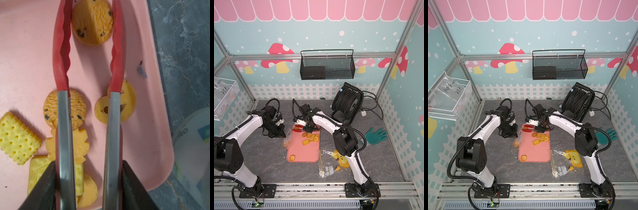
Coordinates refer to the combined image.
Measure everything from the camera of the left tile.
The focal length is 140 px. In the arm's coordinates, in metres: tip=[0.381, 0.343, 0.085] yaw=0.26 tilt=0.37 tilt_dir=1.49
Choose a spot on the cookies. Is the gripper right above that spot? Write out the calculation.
Cookies: pixel (14, 138)
Spot straight below the gripper: (83, 137)
Error right in the picture ≈ -0.071 m
Error up in the picture ≈ -0.001 m
Picture right, in the arm's axes = (cos(yaw), sin(yaw)) = (cos(0.26), sin(0.26)) = (0.966, 0.257)
Picture up, in the arm's axes = (-sin(yaw), cos(yaw)) = (-0.257, 0.966)
Move = error right * picture right + error up * picture up = -0.071 * (0.966, 0.257) + (-0.001) * (-0.257, 0.966) = (-0.068, -0.019) m
Goal = tip + move = (0.381, 0.343) + (-0.068, -0.019) = (0.313, 0.324) m
Length of the move = sqrt((-0.068)^2 + (-0.019)^2) = 0.071 m
Lined up (within 0.02 m)? 0.071 >= 0.02, so no
